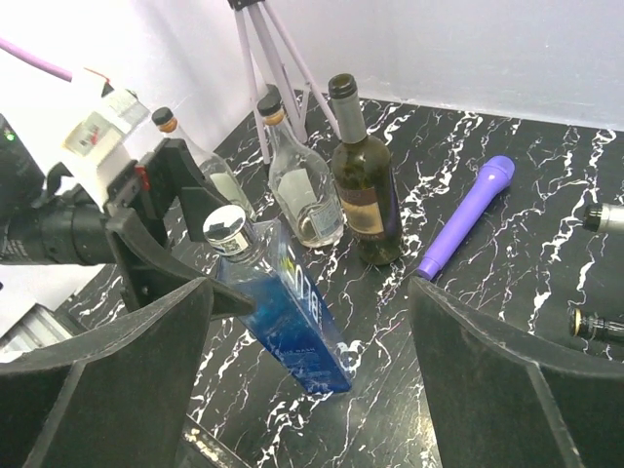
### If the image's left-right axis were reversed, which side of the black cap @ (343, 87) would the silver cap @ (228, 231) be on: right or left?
right

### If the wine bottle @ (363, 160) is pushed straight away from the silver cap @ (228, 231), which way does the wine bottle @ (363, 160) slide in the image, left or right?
right

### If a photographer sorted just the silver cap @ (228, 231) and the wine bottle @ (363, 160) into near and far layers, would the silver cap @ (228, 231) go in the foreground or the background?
the foreground

